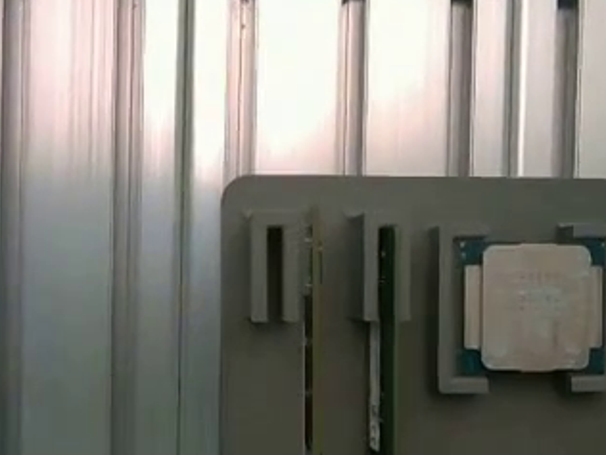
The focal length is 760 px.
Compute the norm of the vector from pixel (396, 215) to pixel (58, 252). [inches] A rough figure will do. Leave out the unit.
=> 5
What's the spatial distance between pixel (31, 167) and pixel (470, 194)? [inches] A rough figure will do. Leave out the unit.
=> 6
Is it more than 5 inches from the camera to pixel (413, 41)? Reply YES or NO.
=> YES
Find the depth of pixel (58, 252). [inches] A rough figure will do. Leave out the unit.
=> 10
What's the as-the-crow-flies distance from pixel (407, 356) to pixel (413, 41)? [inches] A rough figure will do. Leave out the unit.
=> 4
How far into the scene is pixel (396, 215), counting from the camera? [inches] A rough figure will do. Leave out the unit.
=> 10
